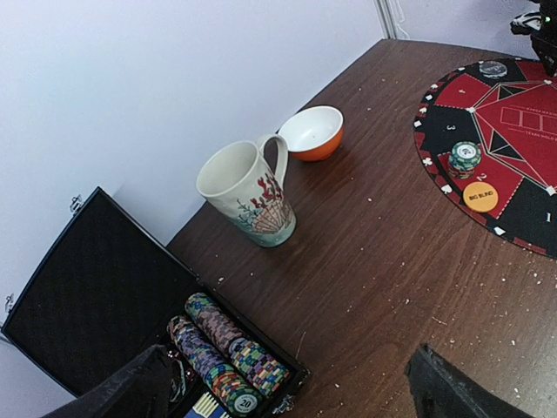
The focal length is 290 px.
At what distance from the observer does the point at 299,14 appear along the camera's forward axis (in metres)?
0.536

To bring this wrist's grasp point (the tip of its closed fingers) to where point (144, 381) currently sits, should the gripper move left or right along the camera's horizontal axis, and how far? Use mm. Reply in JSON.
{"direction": "left", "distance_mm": 46}

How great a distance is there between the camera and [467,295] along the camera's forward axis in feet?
0.892

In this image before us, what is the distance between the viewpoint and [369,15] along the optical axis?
655mm

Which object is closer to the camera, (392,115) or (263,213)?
(263,213)

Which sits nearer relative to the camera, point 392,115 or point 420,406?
point 420,406

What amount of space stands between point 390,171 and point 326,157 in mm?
115

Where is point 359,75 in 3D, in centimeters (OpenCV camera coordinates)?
(17.1, -33.4, 62.4)

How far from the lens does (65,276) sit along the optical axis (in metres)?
0.336

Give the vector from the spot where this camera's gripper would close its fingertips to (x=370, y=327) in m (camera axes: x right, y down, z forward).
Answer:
(0.092, 0.072, 0.209)

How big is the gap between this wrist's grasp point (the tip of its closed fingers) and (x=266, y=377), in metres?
0.216

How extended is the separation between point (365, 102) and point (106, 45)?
1.604ft

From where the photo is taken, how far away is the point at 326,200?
17.34 inches

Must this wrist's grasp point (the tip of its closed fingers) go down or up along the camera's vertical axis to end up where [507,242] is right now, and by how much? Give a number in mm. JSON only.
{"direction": "up", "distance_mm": 21}

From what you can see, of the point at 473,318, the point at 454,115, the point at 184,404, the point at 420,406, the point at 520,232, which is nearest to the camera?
the point at 420,406

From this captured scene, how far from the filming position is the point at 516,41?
0.456 meters

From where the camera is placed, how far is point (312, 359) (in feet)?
1.012

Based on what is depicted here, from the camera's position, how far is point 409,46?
62.8 centimetres

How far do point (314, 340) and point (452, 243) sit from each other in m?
0.202

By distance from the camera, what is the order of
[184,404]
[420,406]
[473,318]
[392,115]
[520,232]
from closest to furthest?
[420,406]
[473,318]
[520,232]
[184,404]
[392,115]

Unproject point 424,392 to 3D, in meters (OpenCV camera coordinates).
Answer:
(0.046, 0.059, 0.079)

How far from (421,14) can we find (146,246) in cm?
84.6

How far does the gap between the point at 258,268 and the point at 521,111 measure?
51.0 cm

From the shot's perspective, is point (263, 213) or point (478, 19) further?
point (478, 19)

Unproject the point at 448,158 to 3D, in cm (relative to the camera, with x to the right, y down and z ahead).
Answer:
(23.9, -8.5, 38.4)

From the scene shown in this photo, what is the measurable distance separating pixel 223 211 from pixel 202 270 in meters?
0.156

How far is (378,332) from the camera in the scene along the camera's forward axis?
296mm
